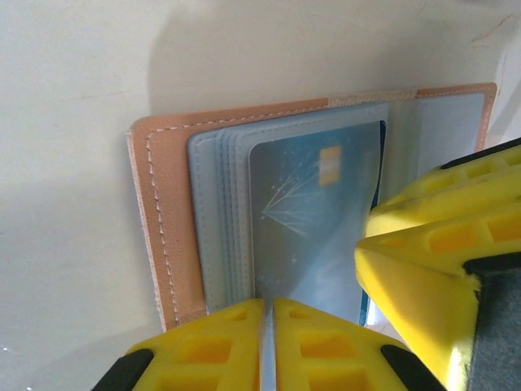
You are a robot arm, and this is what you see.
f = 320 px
(1) If one sentence says the tan holder @ 167,236 is not left of centre and another says the tan holder @ 167,236 is not right of centre, which sentence is correct, the first or the second?
Solution: the second
(2) In which direction, left or right, would the tan holder @ 167,236 travel across the frame if it were brought toward the middle?
Solution: right
